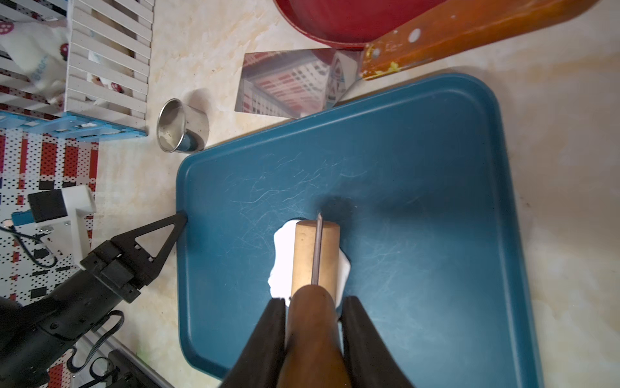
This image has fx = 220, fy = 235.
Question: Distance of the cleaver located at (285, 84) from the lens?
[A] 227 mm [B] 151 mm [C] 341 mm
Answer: [A] 227 mm

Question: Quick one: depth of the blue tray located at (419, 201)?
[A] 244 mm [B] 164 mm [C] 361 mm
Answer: [B] 164 mm

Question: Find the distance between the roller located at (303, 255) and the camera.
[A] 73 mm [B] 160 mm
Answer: [B] 160 mm

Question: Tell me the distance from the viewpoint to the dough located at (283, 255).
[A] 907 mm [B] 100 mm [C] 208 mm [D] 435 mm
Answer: [C] 208 mm

